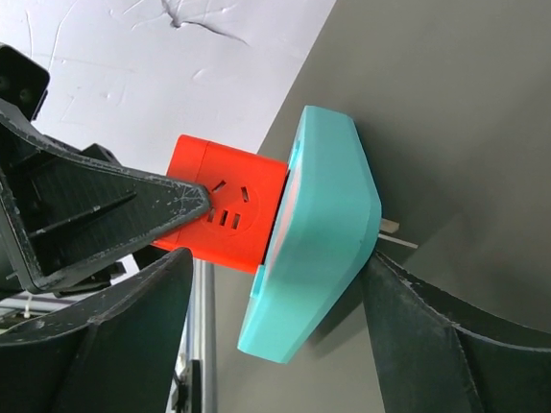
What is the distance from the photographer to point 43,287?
0.165 metres

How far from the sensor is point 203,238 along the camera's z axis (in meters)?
0.190

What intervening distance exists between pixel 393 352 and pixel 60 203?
0.161 m

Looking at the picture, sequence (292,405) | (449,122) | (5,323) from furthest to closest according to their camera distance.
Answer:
(5,323) > (292,405) > (449,122)

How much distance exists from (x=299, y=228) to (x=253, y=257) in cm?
5.8

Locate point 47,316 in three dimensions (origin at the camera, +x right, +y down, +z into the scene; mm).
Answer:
(-49, 24, 82)

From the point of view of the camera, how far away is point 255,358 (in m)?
0.304

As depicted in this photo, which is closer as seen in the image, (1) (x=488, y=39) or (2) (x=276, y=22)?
(1) (x=488, y=39)

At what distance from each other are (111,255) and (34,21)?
305mm

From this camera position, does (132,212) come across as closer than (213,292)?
Yes

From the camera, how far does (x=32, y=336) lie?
0.064 m

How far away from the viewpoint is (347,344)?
20.1 cm

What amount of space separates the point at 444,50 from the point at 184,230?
0.505ft

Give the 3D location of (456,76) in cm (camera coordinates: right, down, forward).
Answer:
(8.2, -5.9, 16.7)

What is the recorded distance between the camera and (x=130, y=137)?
45.8cm

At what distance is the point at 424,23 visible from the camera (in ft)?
0.636

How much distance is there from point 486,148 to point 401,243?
5.7 cm

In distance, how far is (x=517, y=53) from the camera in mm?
140

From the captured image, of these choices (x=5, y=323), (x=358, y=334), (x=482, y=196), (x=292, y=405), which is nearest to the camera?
(x=482, y=196)

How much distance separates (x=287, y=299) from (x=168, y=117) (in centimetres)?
33.7

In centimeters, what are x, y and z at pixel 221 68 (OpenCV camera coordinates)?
(-5.8, -14.8, 40.4)

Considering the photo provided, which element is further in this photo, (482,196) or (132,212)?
(132,212)

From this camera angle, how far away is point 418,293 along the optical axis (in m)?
0.095
